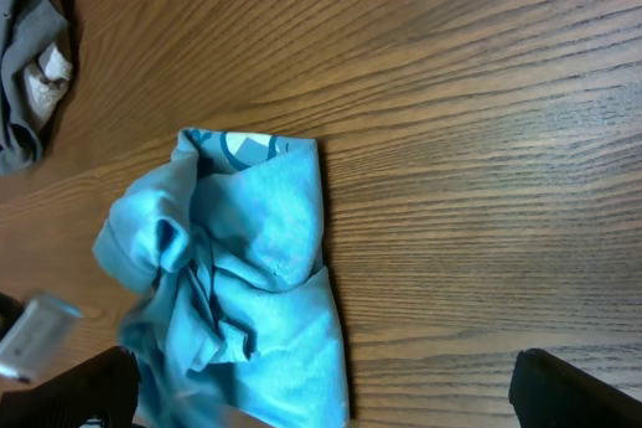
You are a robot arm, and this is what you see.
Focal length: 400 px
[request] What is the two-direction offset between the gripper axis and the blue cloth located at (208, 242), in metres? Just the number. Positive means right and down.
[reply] -0.084, 0.061
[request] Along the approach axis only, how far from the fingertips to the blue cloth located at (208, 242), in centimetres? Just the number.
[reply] 18.2
